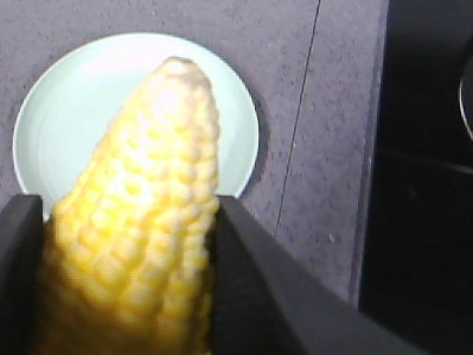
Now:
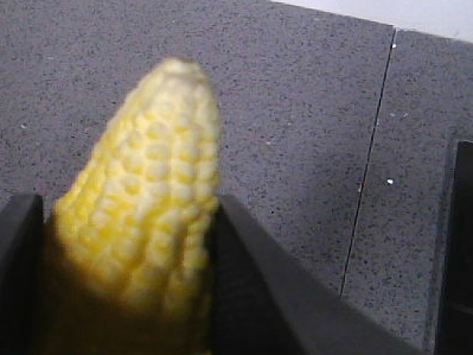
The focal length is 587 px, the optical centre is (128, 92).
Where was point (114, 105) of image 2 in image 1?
out of view
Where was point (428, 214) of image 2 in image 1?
[373, 3]
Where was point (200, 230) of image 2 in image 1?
moved
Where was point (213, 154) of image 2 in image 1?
moved
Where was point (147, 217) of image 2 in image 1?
moved
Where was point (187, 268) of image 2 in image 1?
moved
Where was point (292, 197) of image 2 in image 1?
[268, 3]
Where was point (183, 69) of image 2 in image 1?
moved
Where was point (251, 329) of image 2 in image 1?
on the gripper
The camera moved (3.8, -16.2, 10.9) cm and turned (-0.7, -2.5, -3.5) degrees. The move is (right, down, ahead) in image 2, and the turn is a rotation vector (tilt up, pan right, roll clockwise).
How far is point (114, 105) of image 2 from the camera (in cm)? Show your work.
Match in image 1: out of view, so can't triangulate
Depth by eye ≈ 51.2 cm
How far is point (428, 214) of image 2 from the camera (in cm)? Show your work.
Match in image 1: (373, 3)
Lens distortion: small
Without the rotation = (373, 3) rotated by (0.7, 2.5, 3.5) degrees = (409, 10)
Disparity in y = 10 − 214 = -204 px
Pixels from centre = 10 − 92 = -82 px
Depth = (focal length × move down − pixels from centre × move ahead) / disparity = (587 × (-16.2) − (-82) × 10.9) / (-204) = (-9509.4 − (-893.8)) / (-204) = -8615.6 / (-204) = 42.2 cm
